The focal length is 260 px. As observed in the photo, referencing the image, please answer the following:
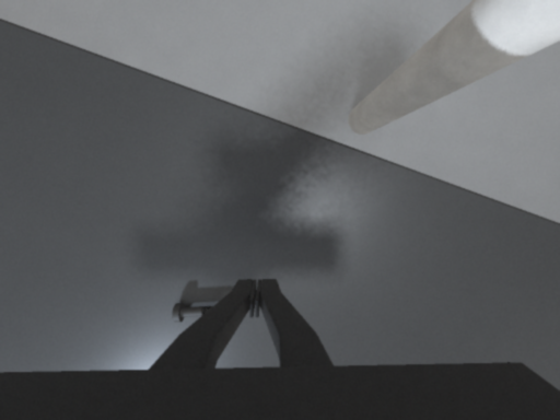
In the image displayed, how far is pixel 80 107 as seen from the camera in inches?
8.09

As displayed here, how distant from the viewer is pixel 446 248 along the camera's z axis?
0.730 feet

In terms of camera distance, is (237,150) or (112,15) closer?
(237,150)

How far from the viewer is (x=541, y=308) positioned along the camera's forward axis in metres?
0.230

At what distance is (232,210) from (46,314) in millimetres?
188

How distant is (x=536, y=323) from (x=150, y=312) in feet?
1.122

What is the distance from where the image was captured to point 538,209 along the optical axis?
2.775ft

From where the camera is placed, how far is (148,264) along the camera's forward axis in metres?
0.222

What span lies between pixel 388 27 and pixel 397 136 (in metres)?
0.316

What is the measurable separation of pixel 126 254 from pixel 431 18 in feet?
3.290

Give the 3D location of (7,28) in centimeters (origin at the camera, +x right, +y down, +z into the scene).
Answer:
(-20.8, -13.8, 19.8)

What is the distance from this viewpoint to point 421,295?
228mm

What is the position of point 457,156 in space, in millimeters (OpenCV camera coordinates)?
(562, -168, 823)

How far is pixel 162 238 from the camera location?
0.720 ft

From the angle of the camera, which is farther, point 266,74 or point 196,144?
point 266,74

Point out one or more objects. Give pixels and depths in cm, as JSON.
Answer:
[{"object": "bolt", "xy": [187, 312], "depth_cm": 21.6}]

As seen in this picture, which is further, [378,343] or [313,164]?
[378,343]

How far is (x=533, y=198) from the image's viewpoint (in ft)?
2.760
